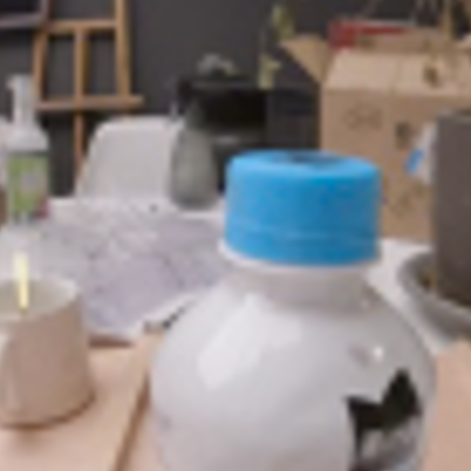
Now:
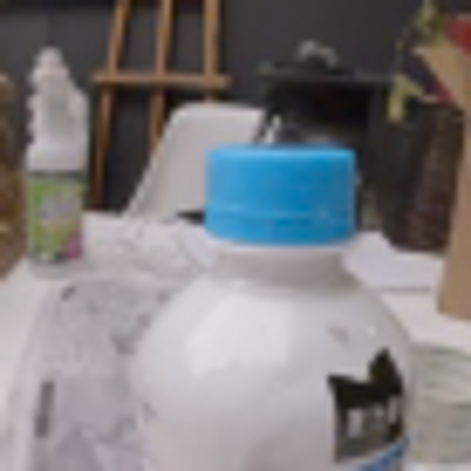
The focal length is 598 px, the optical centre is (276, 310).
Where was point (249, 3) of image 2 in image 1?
[154, 27]
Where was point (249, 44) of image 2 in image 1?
[156, 64]
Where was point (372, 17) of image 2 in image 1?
[265, 28]
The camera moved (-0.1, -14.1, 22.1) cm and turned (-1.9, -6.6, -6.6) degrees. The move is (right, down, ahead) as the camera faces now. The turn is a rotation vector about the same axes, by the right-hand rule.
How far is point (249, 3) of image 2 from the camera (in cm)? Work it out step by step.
Match in image 1: (154, 27)
Lens distortion: too large to triangulate
Estimated depth ≈ 202.8 cm
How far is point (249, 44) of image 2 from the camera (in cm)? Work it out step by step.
Match in image 1: (156, 64)
Lens distortion: too large to triangulate
Estimated depth ≈ 209.2 cm
